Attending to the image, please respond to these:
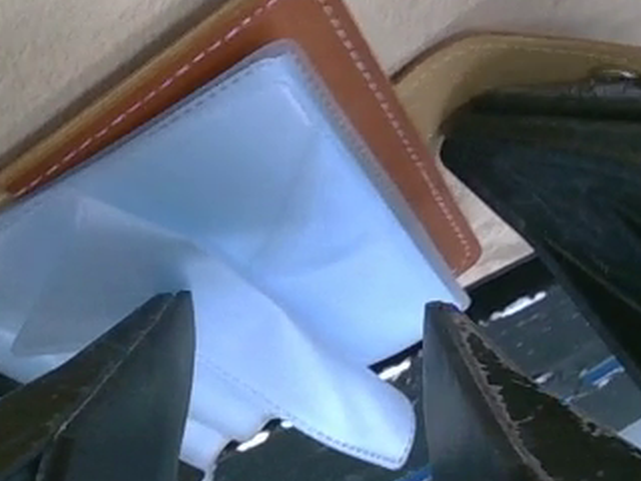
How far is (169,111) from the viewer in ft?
0.424

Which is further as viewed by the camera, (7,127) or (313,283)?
(313,283)

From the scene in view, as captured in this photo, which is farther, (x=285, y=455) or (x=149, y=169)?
(x=285, y=455)

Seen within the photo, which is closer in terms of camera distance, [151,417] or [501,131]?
[151,417]

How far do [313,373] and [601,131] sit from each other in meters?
0.077

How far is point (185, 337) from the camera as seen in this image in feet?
0.462

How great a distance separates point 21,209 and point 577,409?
0.227 meters

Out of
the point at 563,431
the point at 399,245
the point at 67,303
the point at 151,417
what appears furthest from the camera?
the point at 399,245

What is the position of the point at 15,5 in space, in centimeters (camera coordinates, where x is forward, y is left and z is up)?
(11.9, 4.3, 3.3)

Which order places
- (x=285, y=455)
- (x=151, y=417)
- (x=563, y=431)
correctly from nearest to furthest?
(x=563, y=431)
(x=151, y=417)
(x=285, y=455)

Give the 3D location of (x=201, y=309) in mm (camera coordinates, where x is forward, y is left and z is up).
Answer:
(158, 21, -12)

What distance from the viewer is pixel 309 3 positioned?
131mm

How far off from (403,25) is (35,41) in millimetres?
66

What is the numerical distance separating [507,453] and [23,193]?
84 millimetres

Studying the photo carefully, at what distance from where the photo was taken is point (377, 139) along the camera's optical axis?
159mm

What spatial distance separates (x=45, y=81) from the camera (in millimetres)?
129

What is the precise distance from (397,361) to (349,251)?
70 mm

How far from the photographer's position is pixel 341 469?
0.818 feet

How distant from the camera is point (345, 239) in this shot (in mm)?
162

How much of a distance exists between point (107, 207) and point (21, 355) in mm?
31

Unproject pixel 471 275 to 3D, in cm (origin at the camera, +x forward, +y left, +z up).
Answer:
(22.8, -4.0, -0.9)

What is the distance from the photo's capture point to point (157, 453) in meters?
0.121

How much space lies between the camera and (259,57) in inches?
5.04
